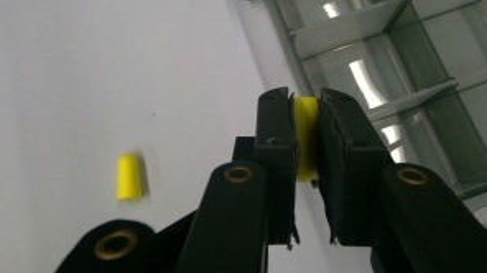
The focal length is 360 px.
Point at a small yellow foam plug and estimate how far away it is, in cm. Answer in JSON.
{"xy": [129, 186], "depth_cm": 18.7}
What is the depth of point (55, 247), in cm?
18.9
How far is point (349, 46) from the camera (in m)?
0.21
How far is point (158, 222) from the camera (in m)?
0.19
